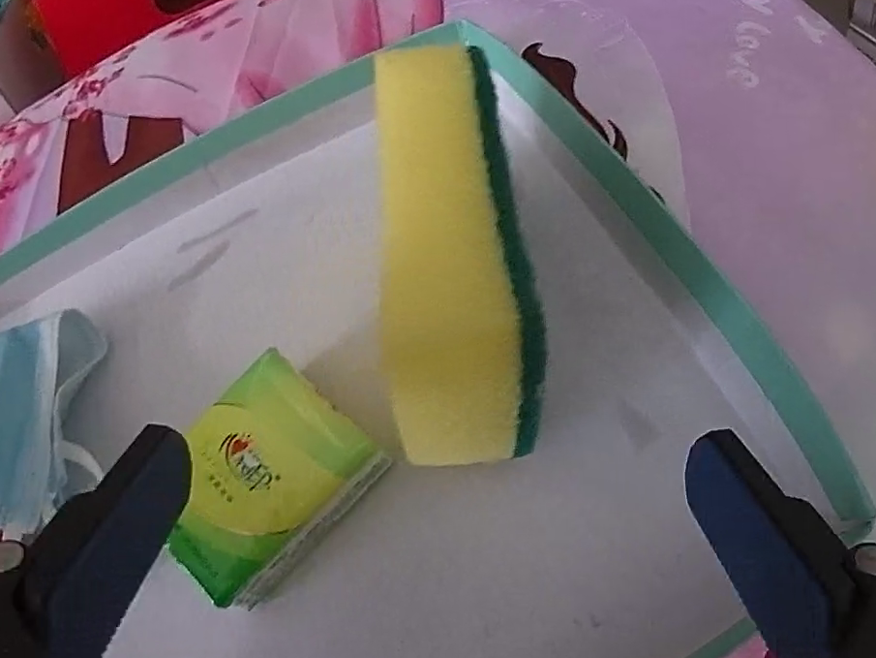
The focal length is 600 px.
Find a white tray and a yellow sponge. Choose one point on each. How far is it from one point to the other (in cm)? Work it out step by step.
White tray: pixel (483, 615), depth ≈ 13.9 cm
Yellow sponge: pixel (462, 327), depth ≈ 11.1 cm
Gap in the image plane ≈ 8.3 cm
Depth gap = 13.9 - 11.1 = 2.8 cm
Straight-line distance = √(gap in the image plane² + depth gap²) = √(8.3² + 2.8²) = 8.8 cm
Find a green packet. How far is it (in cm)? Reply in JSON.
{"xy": [279, 462], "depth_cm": 14.8}
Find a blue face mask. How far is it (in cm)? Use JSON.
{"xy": [5, 458], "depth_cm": 15.1}
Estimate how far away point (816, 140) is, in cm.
20.7
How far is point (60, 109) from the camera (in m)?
0.317
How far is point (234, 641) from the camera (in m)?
0.143
